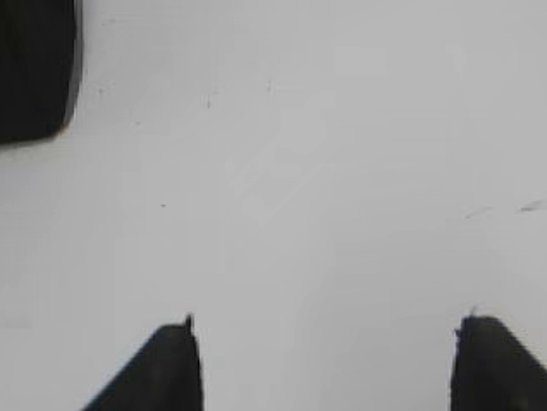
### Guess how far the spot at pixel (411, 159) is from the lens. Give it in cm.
41.1 centimeters

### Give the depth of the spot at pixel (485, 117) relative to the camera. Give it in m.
0.423 meters

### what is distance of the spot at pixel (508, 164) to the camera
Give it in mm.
405 millimeters

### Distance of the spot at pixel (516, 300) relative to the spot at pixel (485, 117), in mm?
105 millimeters

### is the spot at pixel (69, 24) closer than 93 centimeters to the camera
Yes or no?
yes

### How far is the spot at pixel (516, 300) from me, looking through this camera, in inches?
14.3 inches

